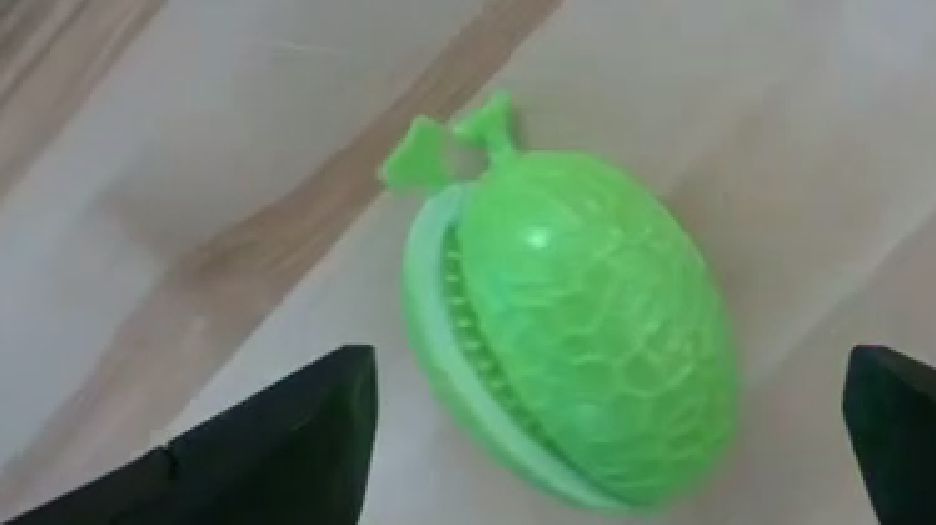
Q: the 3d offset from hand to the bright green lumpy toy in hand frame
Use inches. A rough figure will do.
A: left by 0 inches, then up by 0 inches, then forward by 1 inch
